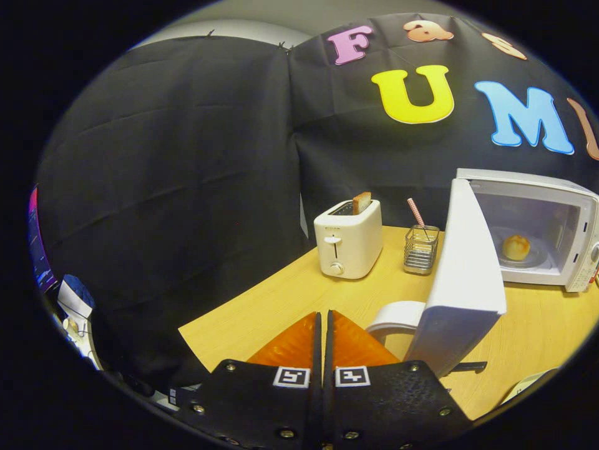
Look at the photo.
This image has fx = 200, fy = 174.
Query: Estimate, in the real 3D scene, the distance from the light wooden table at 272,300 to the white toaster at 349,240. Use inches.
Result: About 8.8 in, straight-line.
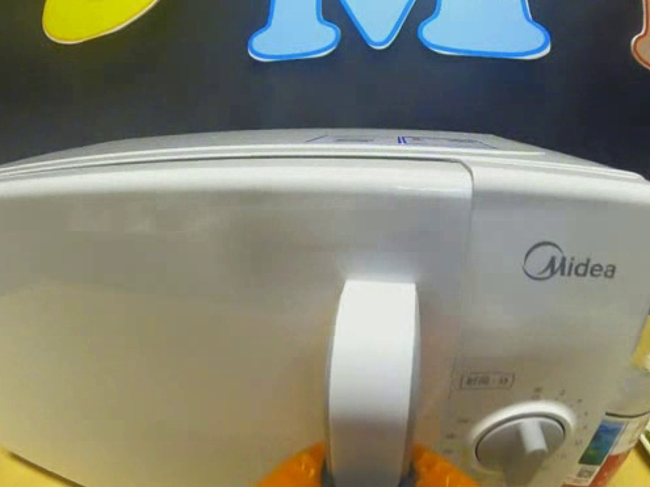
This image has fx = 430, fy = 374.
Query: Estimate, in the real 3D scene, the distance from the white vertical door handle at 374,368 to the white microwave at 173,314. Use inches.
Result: About 2.8 in, straight-line.
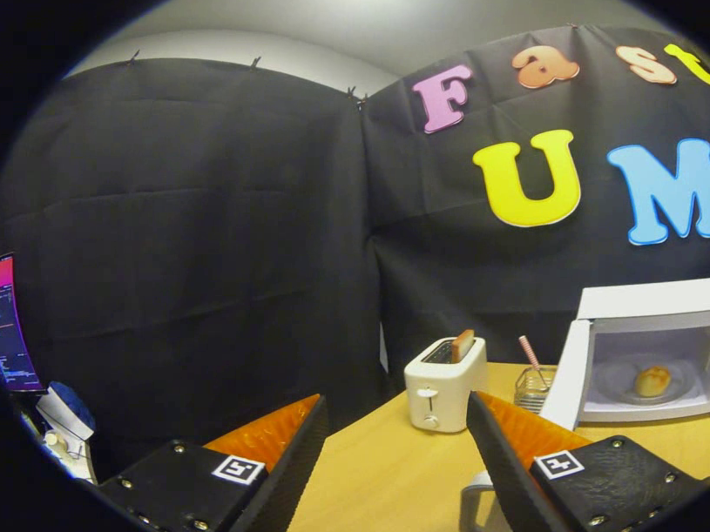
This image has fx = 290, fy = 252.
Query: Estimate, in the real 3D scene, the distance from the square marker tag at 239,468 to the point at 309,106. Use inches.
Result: About 46.3 in, straight-line.
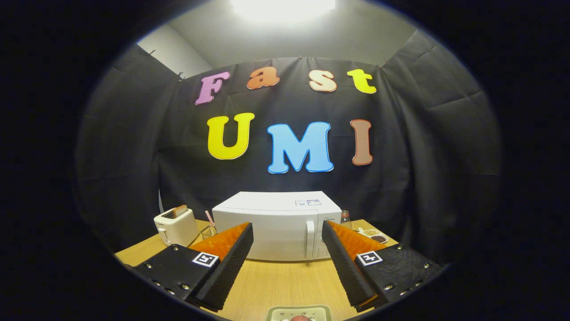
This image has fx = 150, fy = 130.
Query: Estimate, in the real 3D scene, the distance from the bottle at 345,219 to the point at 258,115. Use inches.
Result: About 29.6 in, straight-line.
